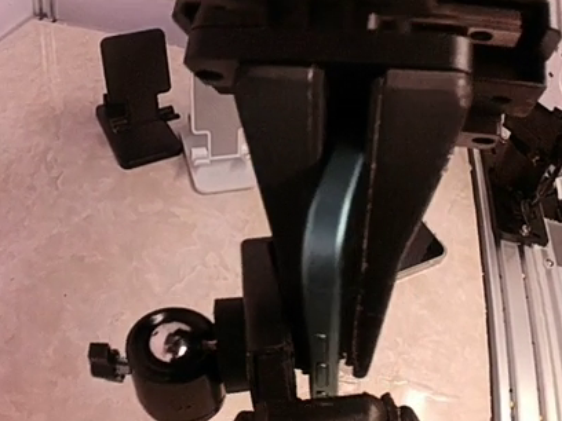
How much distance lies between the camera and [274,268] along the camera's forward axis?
0.388ft

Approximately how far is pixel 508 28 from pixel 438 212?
1.414ft

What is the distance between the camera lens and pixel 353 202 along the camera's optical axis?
0.101 m

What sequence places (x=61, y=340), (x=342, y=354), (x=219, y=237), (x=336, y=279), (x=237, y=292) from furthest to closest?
(x=219, y=237), (x=237, y=292), (x=61, y=340), (x=342, y=354), (x=336, y=279)

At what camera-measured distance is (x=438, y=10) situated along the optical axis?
4.03 inches

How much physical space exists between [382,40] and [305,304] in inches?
2.32

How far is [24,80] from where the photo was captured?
571mm

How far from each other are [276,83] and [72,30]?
70.6cm

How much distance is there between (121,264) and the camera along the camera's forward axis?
15.98 inches

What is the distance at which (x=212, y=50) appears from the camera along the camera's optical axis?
0.363 feet

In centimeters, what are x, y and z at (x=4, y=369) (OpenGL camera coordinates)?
(-21.1, -12.2, -31.8)

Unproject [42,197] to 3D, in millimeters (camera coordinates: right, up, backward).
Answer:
(-235, 11, -441)

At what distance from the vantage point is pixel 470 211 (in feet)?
1.716

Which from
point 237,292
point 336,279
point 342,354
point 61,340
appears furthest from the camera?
point 237,292

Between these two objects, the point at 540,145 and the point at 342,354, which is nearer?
the point at 342,354

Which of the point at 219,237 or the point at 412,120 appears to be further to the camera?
the point at 219,237

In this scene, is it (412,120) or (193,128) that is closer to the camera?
(412,120)

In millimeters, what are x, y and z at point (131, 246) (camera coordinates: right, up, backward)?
(-133, -33, -422)

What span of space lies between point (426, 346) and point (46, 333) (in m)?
0.311

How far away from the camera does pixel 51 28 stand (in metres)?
0.678

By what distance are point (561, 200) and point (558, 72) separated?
220 mm

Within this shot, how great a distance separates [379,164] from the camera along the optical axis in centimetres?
10.3

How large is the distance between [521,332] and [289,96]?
1.324 feet
